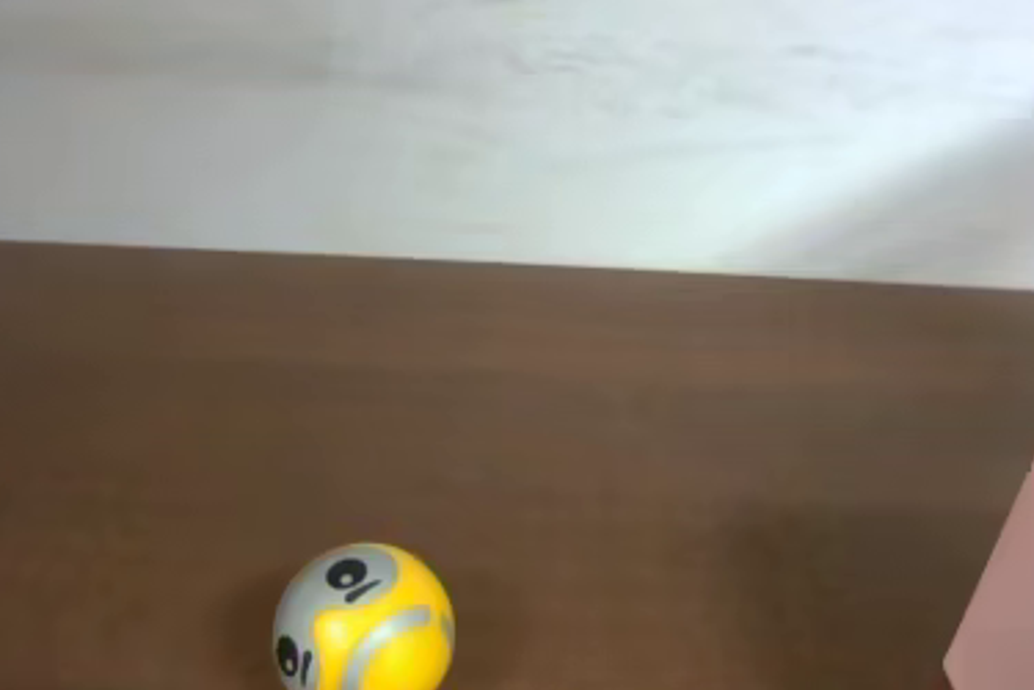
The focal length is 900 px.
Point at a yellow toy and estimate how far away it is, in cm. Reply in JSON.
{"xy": [365, 616], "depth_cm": 27.4}
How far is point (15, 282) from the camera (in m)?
0.575
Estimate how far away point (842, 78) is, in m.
0.544
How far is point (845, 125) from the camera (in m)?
0.559
